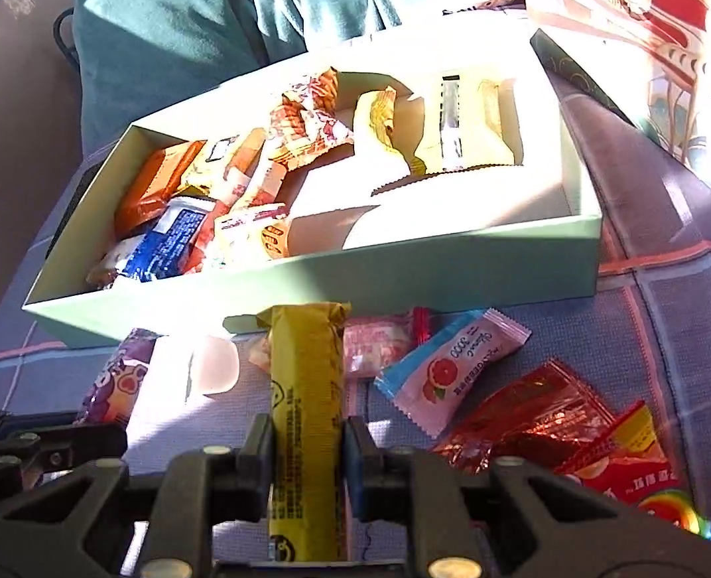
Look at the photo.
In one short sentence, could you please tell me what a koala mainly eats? A koala mainly eats eucalyptus leaves.
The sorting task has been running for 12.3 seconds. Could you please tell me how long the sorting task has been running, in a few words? 12.3 seconds
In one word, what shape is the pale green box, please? Rectangular
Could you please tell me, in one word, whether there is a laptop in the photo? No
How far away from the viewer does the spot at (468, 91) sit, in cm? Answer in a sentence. Looking through the camera, the spot at (468, 91) is about 34.2 cm away.
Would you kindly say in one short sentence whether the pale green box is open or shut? The pale green box is open.
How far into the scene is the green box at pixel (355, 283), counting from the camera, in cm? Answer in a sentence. From the lens, the green box at pixel (355, 283) is about 24.7 cm away.
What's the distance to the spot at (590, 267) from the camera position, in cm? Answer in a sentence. Measured from the camera, the spot at (590, 267) is 22.0 cm away.
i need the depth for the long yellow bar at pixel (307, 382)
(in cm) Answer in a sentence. The image puts the long yellow bar at pixel (307, 382) at a depth of 13.3 cm.
